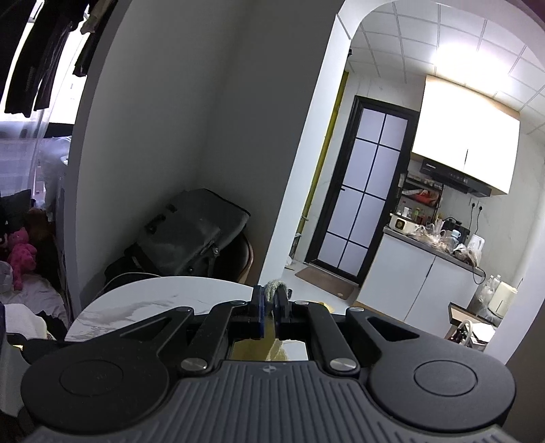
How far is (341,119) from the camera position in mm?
2447

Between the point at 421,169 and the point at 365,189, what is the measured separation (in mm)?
639

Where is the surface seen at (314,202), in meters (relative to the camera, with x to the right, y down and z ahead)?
(0.484, -0.316, 2.702)

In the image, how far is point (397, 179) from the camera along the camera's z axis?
224.2cm

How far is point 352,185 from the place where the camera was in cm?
252.8

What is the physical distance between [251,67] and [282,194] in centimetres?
62.1

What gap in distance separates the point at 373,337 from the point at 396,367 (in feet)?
0.041

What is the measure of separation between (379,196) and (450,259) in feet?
3.362

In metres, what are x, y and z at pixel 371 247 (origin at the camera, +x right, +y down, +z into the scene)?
(1.052, 0.170, 2.465)

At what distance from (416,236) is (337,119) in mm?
1483

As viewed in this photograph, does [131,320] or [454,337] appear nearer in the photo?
[131,320]

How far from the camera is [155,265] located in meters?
0.874

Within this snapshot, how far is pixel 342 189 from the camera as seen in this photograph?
8.494 ft

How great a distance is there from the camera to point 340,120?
2.453 m

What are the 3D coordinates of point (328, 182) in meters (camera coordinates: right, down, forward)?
(0.625, -0.518, 2.599)

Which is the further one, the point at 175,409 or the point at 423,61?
the point at 423,61

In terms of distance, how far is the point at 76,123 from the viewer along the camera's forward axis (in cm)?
69.1

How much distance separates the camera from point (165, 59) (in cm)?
76.5

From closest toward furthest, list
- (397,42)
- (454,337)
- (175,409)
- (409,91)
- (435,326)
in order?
(175,409) → (454,337) → (397,42) → (435,326) → (409,91)

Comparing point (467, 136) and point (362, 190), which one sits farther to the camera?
point (362, 190)

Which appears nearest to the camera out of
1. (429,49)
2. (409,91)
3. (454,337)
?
(454,337)

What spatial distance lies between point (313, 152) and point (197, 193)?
540 mm

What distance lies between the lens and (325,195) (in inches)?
103.88
